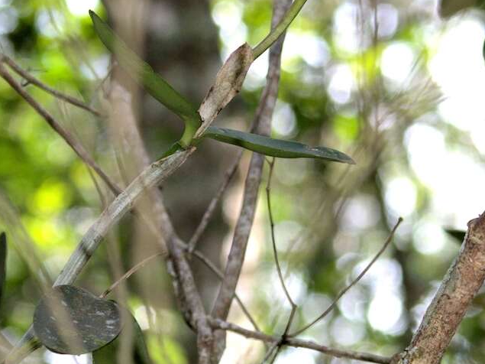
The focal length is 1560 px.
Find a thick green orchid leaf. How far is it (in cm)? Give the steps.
Position in the image: (274, 146)
Edge pixels: (204, 132), (353, 159)
Apparent span = sqrt((353 - 204)^2 + (159 - 132)^2) = 151 px
Real span: about 6.8 cm
Distance = focal length * real span / apparent span = 1560 * 6.8 / 151 = 70.3 cm
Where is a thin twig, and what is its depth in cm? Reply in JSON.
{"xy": [22, 92], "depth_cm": 74.4}
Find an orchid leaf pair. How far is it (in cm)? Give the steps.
Position in the image: (192, 111)
Edge pixels: (91, 22), (350, 160)
Apparent span = sqrt((350 - 91)^2 + (160 - 22)^2) = 293 px
Real span: about 13.0 cm
Distance = focal length * real span / apparent span = 1560 * 13.0 / 293 = 69.2 cm
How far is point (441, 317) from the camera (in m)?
0.73
